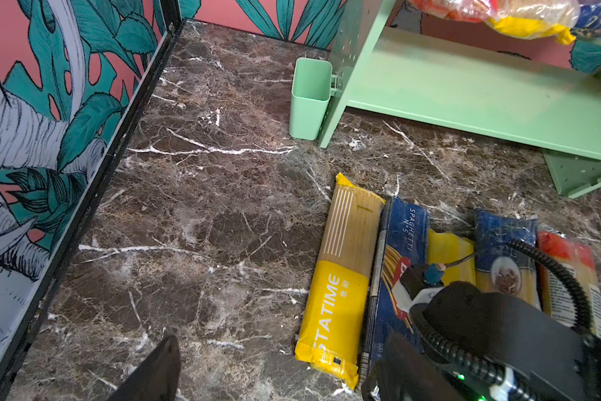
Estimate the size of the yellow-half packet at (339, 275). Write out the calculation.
Physical span ≈ 25.7 cm
Opposite edges: (325, 372), (353, 185)
Span in pixels = √((353 - 325)² + (372 - 185)²) = 189 px
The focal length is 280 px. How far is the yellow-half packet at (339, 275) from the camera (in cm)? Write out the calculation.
Distance = focal length · physical span / span in pixels = 280 · 25.7 / 189 = 38.1 cm
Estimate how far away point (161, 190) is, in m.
0.447
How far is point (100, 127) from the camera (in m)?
0.492
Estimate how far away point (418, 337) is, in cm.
36.3
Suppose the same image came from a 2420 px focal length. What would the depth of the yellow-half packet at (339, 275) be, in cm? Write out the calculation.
Distance = focal length · physical span / span in pixels = 2420 · 25.7 / 189 = 329.1 cm
